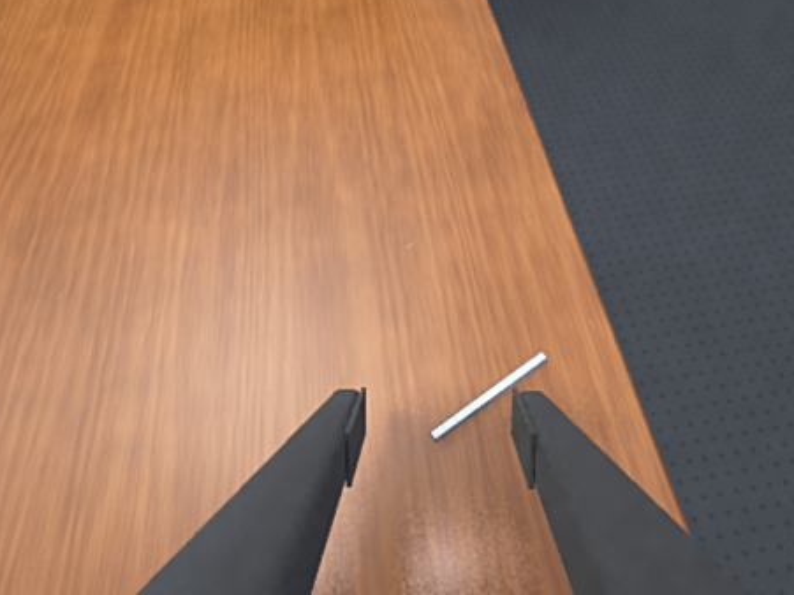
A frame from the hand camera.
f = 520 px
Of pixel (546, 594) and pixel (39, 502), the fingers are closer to pixel (546, 594).
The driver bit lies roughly 0.083 metres from the fingertips.
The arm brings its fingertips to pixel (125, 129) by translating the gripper 0.182 metres to the left, 0.093 metres up and 0.186 metres forward.
